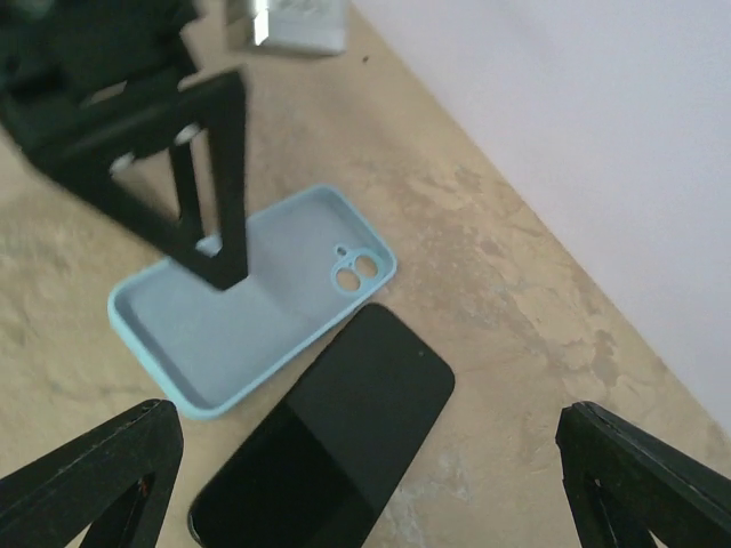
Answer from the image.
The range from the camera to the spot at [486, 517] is twenty-four centimetres.
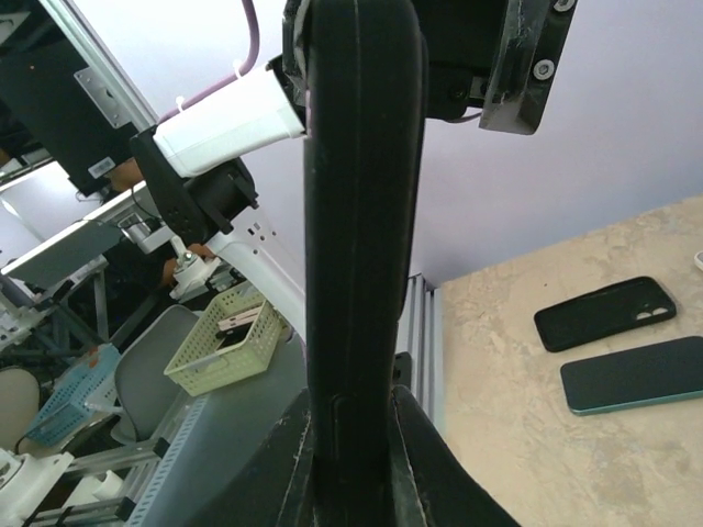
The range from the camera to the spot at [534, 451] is forty-five centimetres.
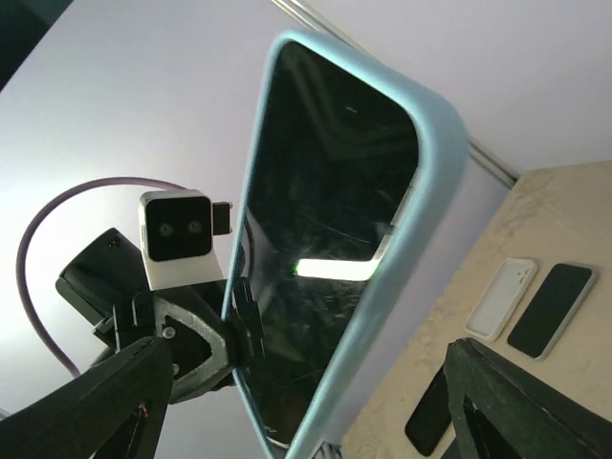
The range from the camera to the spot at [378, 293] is nine centimetres.
